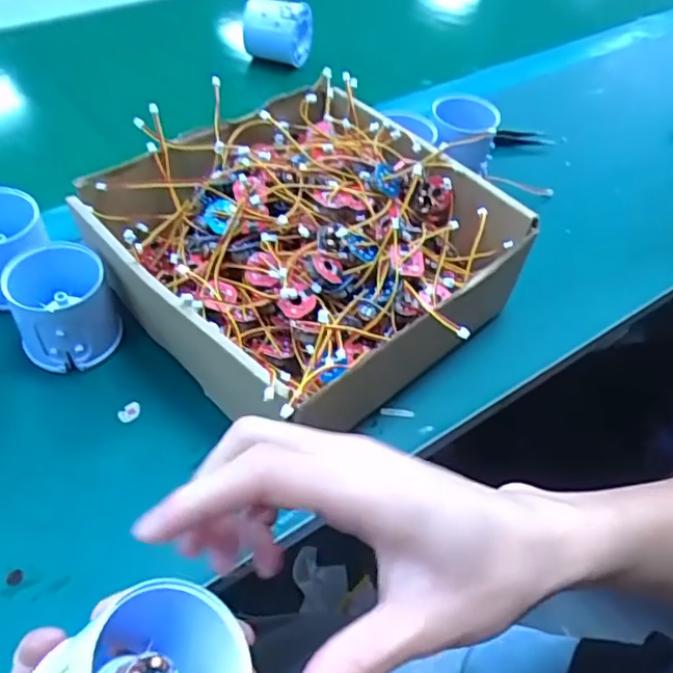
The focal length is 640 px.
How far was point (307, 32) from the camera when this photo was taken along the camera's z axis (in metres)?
0.629

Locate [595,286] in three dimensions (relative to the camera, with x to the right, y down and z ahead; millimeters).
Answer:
(184, -36, 457)

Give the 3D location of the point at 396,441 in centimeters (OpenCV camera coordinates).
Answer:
(3.3, 5.9, 36.0)

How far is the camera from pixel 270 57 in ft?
2.092

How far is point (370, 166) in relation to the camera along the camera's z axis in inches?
15.21

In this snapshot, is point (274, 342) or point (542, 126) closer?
point (274, 342)

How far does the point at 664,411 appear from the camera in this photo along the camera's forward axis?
0.746m

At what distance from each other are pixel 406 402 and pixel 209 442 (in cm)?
11.4

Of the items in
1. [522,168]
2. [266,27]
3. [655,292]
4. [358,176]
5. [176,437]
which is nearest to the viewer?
[176,437]

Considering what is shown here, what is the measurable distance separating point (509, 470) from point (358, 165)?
0.494 meters

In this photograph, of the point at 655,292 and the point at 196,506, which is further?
the point at 655,292

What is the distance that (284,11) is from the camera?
61.7 cm

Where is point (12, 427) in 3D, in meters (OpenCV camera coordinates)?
(-0.174, 0.049, 0.347)

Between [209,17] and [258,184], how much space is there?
0.342 metres

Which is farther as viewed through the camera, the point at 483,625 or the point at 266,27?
the point at 266,27

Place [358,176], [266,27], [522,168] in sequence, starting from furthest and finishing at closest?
1. [266,27]
2. [522,168]
3. [358,176]

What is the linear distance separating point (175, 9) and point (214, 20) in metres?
0.043

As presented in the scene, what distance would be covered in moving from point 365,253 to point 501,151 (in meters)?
0.238

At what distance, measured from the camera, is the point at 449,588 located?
21.3cm

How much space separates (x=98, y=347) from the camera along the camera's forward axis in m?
0.367

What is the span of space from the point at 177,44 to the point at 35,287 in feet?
1.287

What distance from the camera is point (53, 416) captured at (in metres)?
0.352

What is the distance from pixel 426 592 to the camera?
0.211 meters
